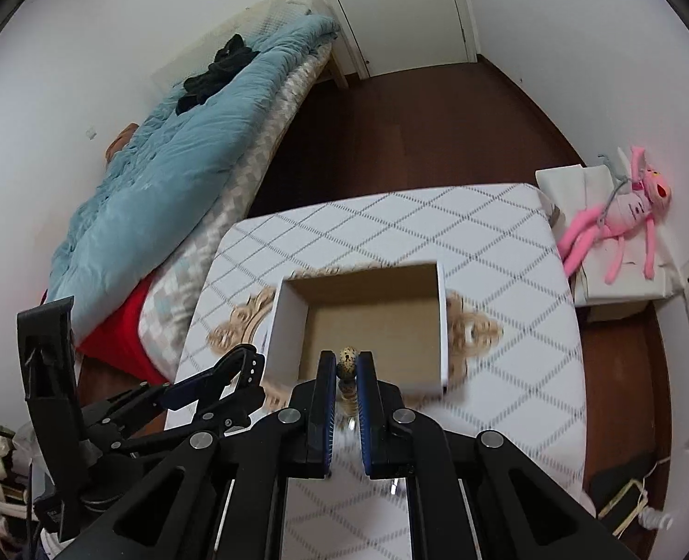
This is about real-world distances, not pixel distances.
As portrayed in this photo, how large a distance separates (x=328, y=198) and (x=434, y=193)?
838 millimetres

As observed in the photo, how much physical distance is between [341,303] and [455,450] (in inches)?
11.92

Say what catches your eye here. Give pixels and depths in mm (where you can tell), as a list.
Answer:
- pink plush toy (626, 213)
- bed (171, 166): 512 mm

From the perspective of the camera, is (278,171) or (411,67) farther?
(411,67)

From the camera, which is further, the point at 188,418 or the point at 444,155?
the point at 444,155

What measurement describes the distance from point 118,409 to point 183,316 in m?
0.392

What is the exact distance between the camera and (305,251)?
436 millimetres

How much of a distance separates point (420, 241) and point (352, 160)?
1036 millimetres

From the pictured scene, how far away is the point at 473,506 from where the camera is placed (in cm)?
5.1

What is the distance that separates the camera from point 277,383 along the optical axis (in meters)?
0.292

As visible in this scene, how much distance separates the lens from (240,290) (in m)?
0.443

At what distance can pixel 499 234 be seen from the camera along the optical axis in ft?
1.107

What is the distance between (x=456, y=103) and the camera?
51.06 inches

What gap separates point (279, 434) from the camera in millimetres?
69

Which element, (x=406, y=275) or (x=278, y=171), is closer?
(x=406, y=275)

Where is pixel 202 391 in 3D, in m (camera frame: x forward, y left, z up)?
(0.190, 0.110, -0.086)

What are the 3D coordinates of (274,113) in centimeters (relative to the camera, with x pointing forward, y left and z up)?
(83.4, 23.5, 56.6)

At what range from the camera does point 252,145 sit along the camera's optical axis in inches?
28.36
